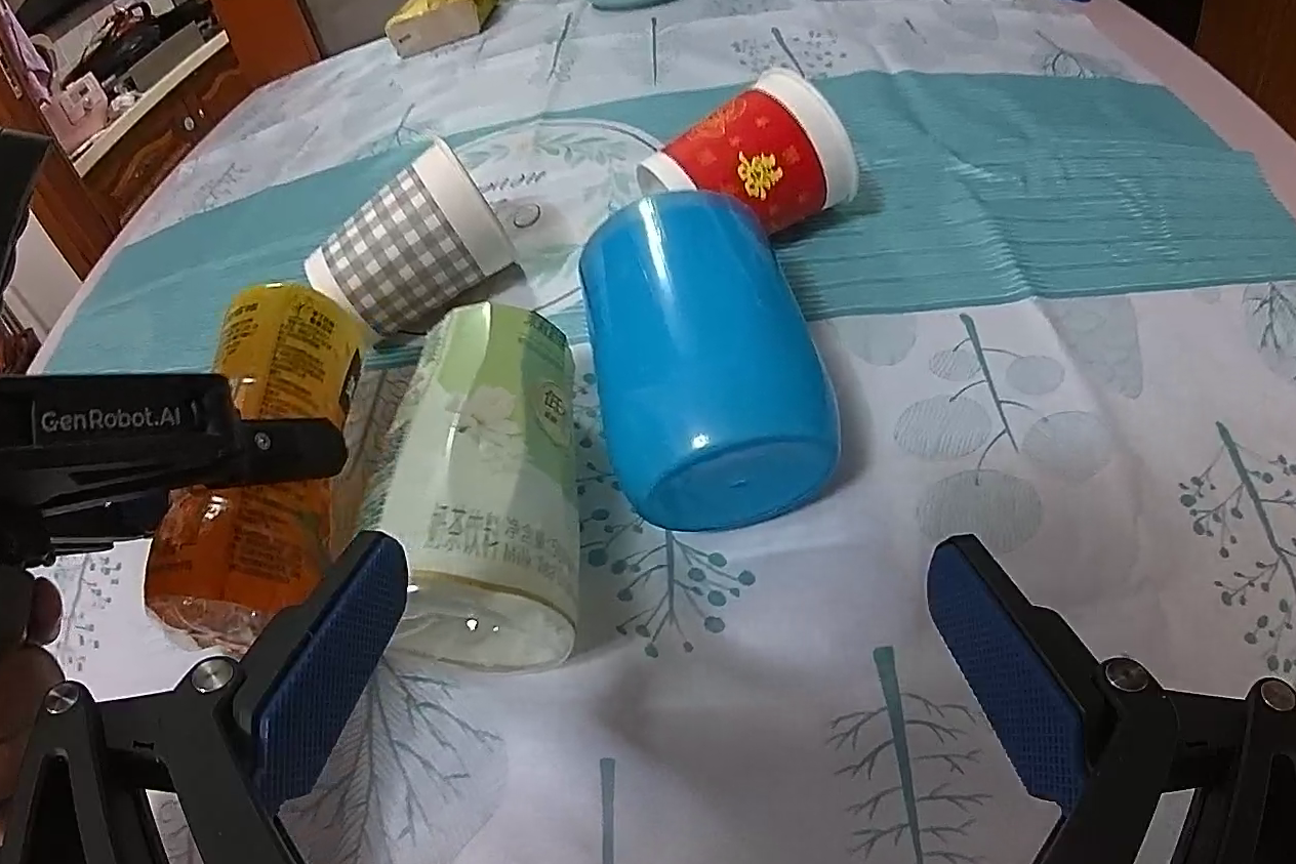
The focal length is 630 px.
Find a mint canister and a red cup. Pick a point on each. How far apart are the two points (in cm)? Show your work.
Mint canister: pixel (473, 484), depth ≈ 16.5 cm
Red cup: pixel (774, 146), depth ≈ 26.4 cm
Difference in the image plane ≈ 16.4 cm
Depth difference = 26.4 - 16.5 = 9.9 cm
Straight-line distance = √(difference in the image plane² + depth difference²) = √(16.4² + 9.9²) = 19.2 cm
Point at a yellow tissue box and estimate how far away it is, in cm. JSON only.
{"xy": [449, 11], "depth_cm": 61.4}
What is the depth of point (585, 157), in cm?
39.4
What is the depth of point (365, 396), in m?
0.29
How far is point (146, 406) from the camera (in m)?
0.11
